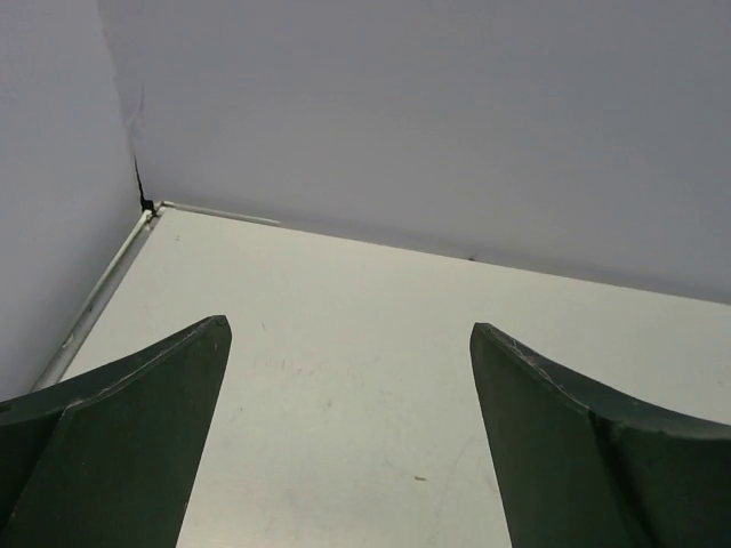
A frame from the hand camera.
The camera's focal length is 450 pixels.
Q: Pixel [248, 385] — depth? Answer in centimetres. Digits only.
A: 50.6
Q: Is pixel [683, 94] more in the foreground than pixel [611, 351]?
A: yes
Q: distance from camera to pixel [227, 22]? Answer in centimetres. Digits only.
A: 51.1
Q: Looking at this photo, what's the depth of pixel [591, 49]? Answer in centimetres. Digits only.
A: 50.0
